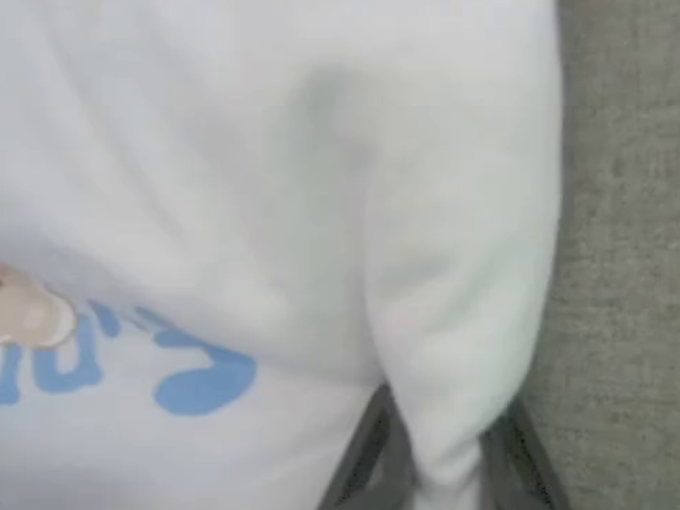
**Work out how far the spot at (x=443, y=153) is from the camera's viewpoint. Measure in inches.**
~3.2in

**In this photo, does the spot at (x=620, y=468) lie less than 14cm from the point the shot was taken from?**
Yes

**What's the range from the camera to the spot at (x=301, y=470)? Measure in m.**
~0.094m

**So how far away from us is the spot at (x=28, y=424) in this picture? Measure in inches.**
~4.2in

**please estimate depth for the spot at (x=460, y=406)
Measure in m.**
~0.080m

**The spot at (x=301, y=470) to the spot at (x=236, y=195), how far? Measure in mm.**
~38mm

